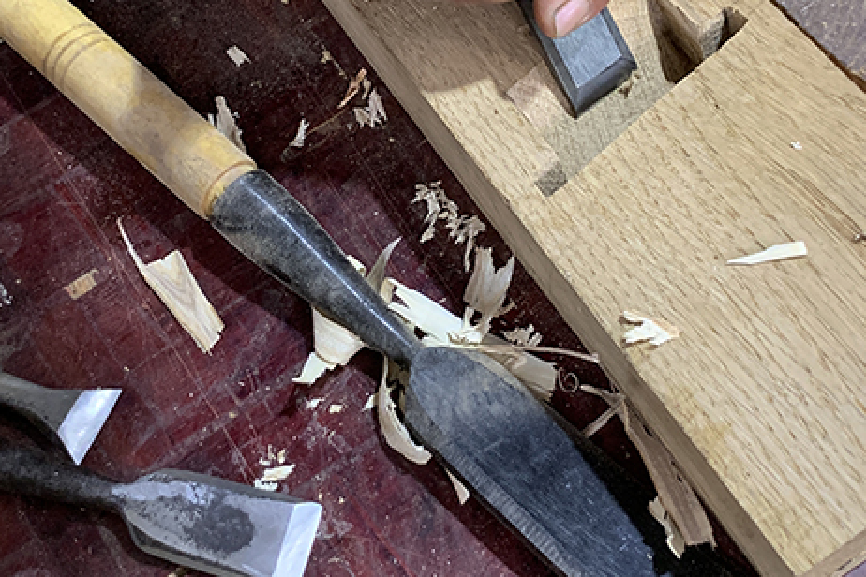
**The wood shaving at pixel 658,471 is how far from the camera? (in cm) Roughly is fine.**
approx. 42 centimetres

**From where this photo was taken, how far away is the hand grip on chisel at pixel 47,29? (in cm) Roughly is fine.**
approx. 47 centimetres

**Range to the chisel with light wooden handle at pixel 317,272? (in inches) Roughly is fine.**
approx. 17 inches

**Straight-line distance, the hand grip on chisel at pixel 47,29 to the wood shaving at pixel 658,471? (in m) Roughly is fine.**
approx. 0.20 metres

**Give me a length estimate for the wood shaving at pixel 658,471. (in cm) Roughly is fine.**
approx. 5 centimetres

